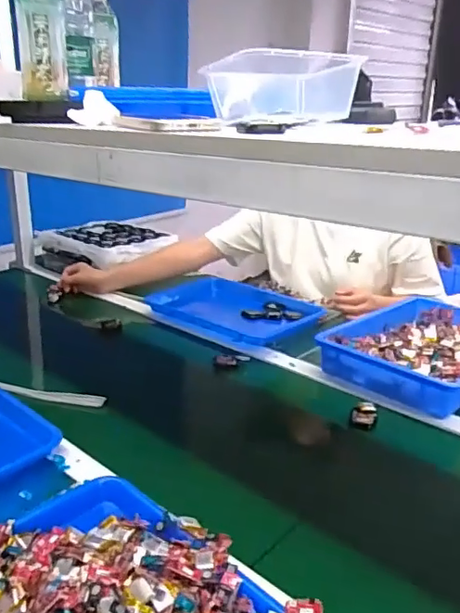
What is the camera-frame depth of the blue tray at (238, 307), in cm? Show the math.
Opposite edges: (144, 299), (326, 314)
Physical size parallel to the image plane ≈ 38.5 cm
Size in the image = √((326 − 144)² + (314 − 299)²) = 183 px
Focal length ≈ 560 px
Depth = focal length × physical size / size in the image = 560 × 38.5 / 183 = 117.8 cm
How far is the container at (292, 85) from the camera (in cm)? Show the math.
Opposite edges: (200, 73), (359, 73)
Physical size parallel to the image plane ≈ 17.6 cm
Size in the image = 359 − 200 = 159 px
Depth = focal length × physical size / size in the image = 560 × 17.6 / 159 = 62.0 cm
